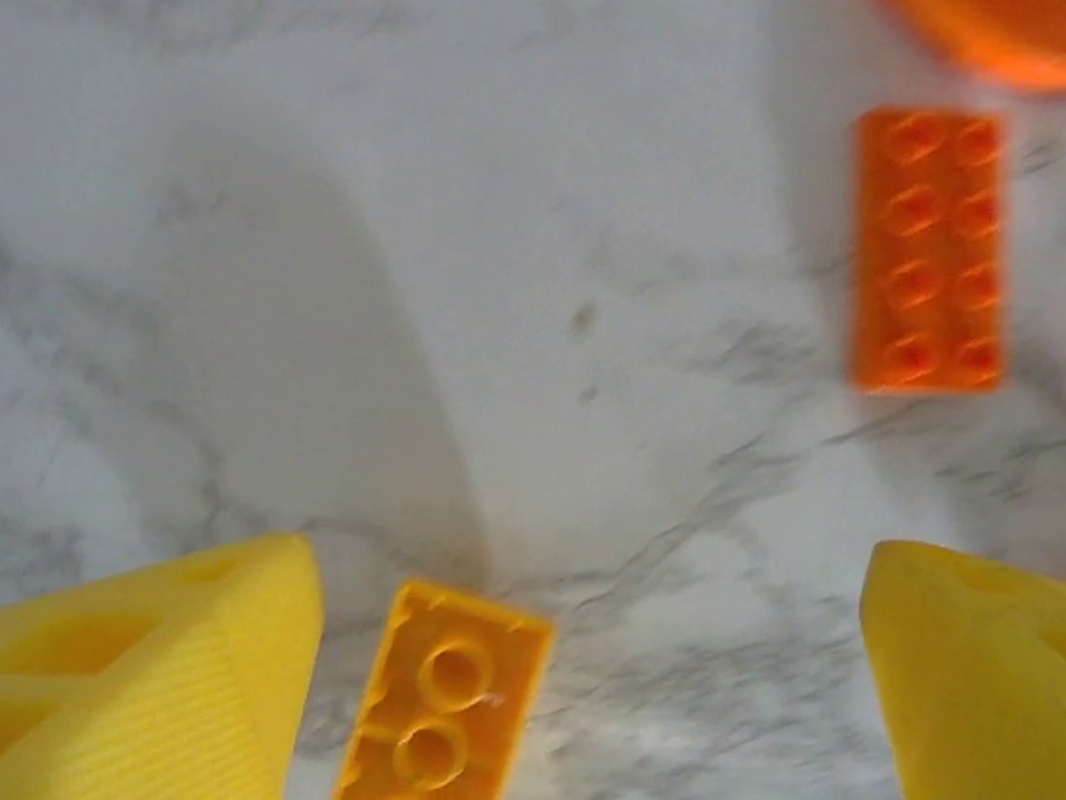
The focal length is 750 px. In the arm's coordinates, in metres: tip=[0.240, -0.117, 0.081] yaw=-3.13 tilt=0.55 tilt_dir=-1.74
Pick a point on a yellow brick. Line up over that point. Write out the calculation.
Yellow brick: at (441, 720)
Spot straight below the gripper: (557, 480)
Offset right in the image ≈ -0.023 m
Offset up in the image ≈ -0.043 m
Image right, in the arm's axes = (cos(yaw), sin(yaw)) = (cos(-3.13), sin(-3.13)) = (-1.000, -0.012)
Image up, in the arm's axes = (-sin(yaw), cos(yaw)) = (0.012, -1.000)
Move = offset right × image right + offset up × image up = -0.023 × (-1.000, -0.012) + (-0.043) × (0.012, -1.000) = (0.022, 0.043) m
New position = tip + move = (0.240, -0.117) + (0.022, 0.043) = (0.262, -0.074) m
Length of the move = √(0.022² + 0.043²) = 0.048 m
Lined up before moving (within 0.02 m)? 0.048 ≥ 0.02, so no
